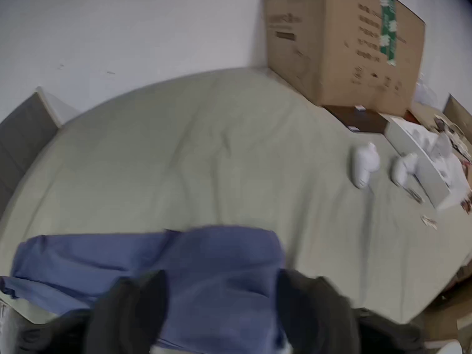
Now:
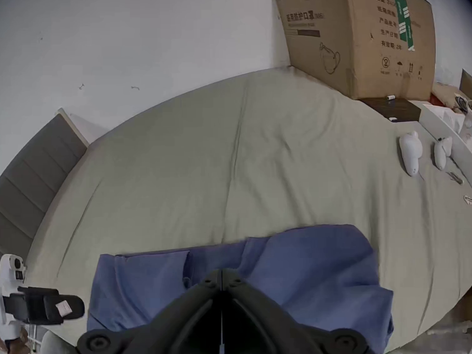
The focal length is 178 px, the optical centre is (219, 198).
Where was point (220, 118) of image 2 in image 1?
[178, 112]
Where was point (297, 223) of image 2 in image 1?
[217, 222]
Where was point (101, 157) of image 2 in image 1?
[68, 140]
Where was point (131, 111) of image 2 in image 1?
[104, 95]
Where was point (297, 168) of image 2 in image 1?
[232, 168]
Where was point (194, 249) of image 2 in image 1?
[123, 236]
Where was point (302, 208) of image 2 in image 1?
[224, 208]
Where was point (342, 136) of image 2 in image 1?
[289, 141]
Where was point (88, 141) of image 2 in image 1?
[60, 122]
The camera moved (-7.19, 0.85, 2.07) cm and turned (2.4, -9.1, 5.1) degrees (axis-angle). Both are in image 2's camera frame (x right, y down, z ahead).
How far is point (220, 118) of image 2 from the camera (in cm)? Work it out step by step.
In image 1: (178, 112)
Lens distortion: too large to triangulate
Estimated depth ≈ 52.2 cm
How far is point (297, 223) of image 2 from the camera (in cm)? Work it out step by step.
In image 1: (217, 222)
Lens distortion: too large to triangulate
Estimated depth ≈ 23.9 cm
